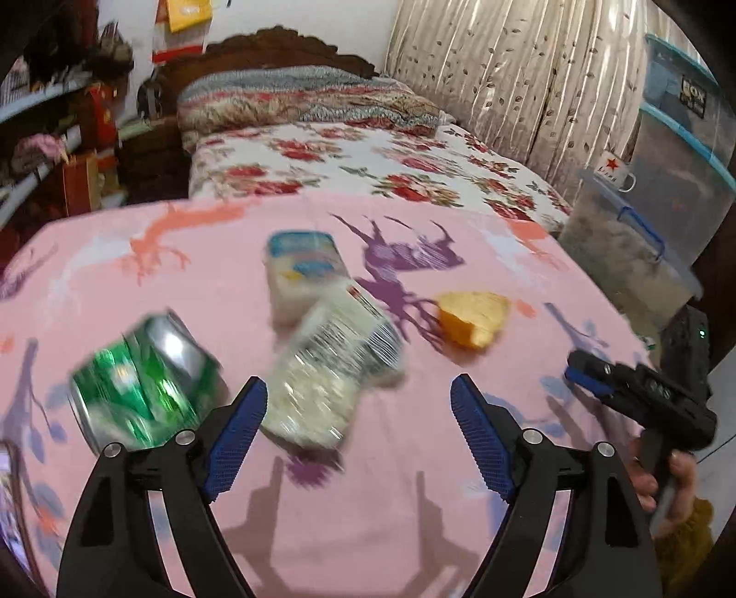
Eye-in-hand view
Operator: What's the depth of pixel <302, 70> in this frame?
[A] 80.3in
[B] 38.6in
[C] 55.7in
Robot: [C] 55.7in
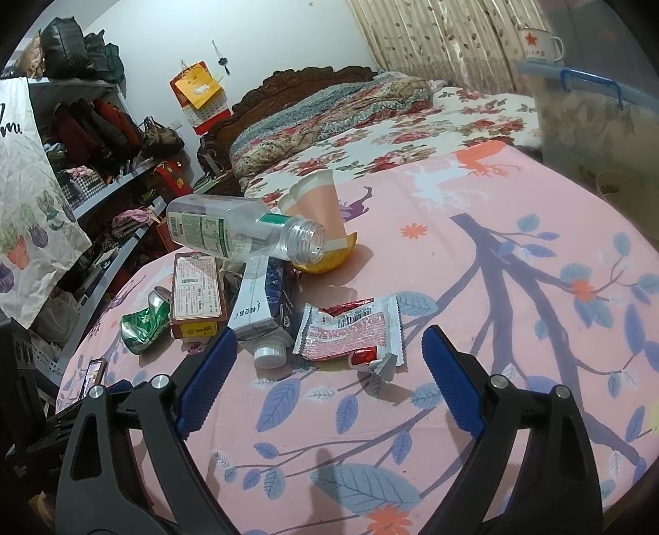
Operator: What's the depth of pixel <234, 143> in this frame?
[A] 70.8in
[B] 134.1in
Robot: [A] 70.8in
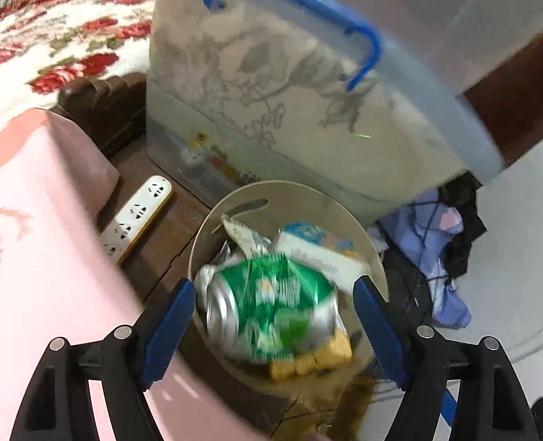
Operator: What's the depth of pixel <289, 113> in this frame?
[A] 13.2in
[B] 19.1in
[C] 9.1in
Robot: [C] 9.1in
